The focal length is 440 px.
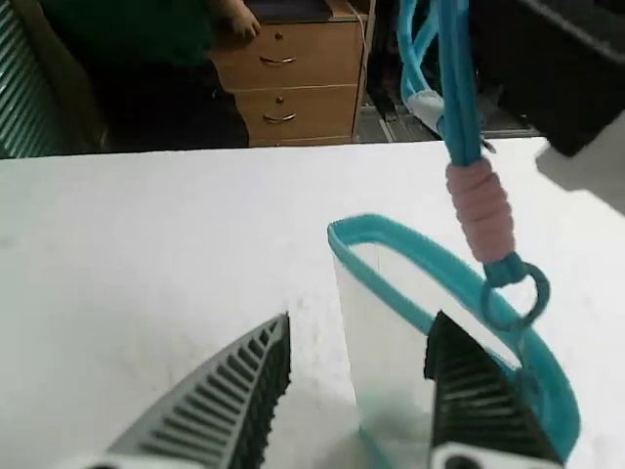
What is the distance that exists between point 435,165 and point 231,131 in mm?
617

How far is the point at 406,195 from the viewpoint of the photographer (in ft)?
1.739

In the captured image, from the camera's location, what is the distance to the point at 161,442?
8.6 centimetres

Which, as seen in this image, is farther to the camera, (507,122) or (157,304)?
(507,122)

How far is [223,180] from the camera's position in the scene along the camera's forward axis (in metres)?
0.532

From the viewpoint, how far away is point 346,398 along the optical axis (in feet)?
1.163

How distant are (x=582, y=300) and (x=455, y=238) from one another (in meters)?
0.133

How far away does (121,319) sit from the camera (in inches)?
15.53

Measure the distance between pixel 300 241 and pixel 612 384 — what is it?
309 millimetres

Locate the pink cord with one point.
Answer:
(479, 211)

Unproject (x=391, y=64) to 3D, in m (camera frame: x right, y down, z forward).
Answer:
(0.322, -0.709, 1.825)

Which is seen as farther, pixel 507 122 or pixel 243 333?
pixel 507 122

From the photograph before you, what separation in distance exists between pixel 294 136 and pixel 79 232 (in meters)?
0.904

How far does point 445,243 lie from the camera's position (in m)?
0.479

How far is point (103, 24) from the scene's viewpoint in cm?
80.3

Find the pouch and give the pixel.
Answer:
(411, 245)

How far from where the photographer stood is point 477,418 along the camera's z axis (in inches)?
3.53

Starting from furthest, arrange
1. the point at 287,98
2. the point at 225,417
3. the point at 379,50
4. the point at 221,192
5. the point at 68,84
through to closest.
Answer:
1. the point at 379,50
2. the point at 287,98
3. the point at 68,84
4. the point at 221,192
5. the point at 225,417

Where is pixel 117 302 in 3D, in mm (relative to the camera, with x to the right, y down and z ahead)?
(-179, 60, 407)

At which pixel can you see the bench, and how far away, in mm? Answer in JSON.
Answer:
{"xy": [146, 245], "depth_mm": 457}
